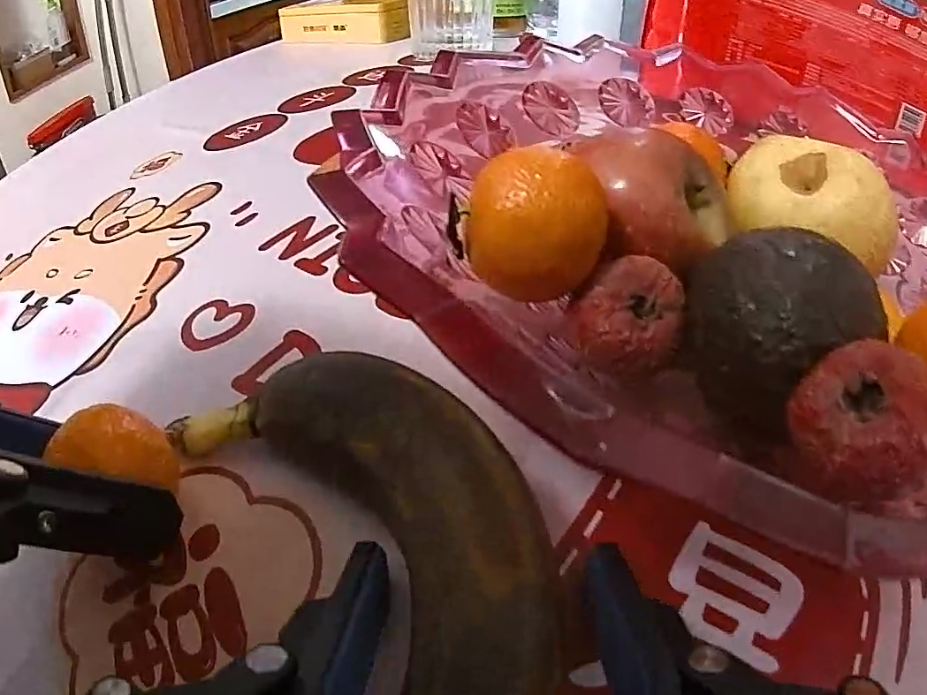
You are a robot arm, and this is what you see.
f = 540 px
The orange seen at (535, 230) has a width of 3.3 cm.
Of the two, the banana seen at (362, 422) and the yellow box seen at (358, 19), the farther is the yellow box.
The orange seen at (535, 230) is at a depth of 11.4 cm.
